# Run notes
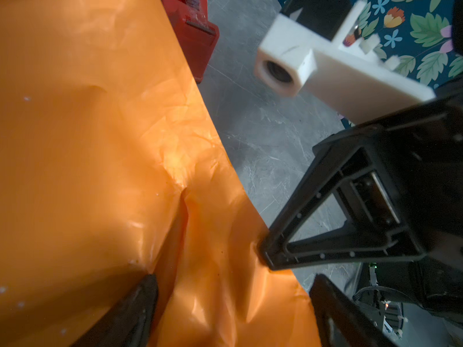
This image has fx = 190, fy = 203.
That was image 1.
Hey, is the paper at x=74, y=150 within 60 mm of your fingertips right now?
Nope.
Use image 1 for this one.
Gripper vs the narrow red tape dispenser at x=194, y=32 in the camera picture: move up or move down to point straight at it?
Shift up, then it points at the narrow red tape dispenser at x=194, y=32.
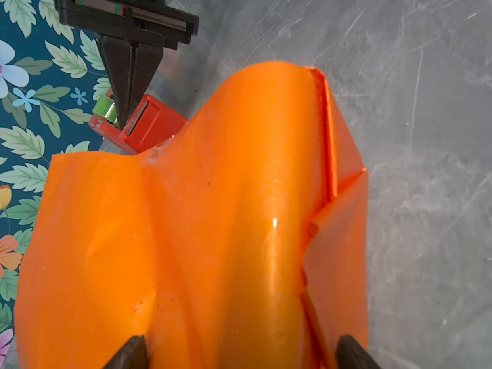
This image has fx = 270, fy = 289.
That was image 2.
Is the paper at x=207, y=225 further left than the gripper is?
Yep.
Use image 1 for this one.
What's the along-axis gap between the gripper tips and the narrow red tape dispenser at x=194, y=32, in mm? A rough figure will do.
That'd be 166 mm.
